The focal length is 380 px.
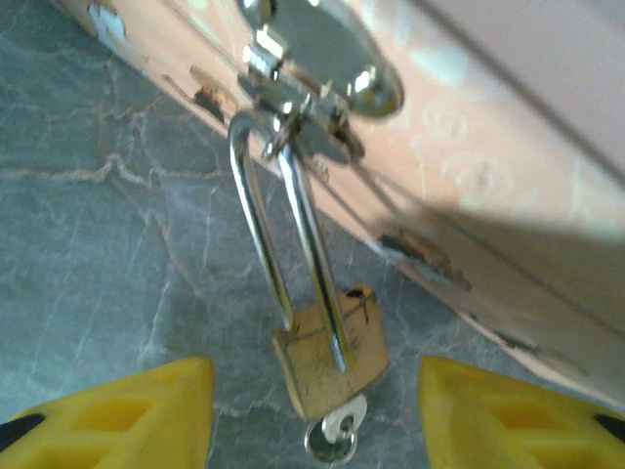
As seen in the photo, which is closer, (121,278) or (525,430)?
(525,430)

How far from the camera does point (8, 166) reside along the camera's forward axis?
4.09 inches

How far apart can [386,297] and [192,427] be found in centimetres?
6.7

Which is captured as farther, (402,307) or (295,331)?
(402,307)

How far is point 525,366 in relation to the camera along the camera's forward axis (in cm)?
12.5

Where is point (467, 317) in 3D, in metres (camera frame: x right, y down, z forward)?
(0.047, 0.027, 0.118)

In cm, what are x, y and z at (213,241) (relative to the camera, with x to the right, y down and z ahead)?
(-3.0, 0.3, 11.3)

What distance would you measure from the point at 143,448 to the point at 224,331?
0.053m

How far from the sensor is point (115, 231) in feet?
0.353

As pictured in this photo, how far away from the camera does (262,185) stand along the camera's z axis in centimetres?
11.7

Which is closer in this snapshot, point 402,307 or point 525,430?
point 525,430

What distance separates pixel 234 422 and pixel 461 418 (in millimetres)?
68

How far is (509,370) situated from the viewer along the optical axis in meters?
0.127

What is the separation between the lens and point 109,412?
72 millimetres

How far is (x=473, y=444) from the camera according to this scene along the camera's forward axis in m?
0.063

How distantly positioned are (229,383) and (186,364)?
2.8cm

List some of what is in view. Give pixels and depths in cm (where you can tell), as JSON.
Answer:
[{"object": "padlock", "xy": [327, 357], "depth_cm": 9.9}, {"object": "key", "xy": [334, 422], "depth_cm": 10.9}, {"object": "pink tin", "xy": [488, 166]}, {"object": "silvery hasp", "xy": [322, 59]}]

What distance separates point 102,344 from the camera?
10.4 centimetres
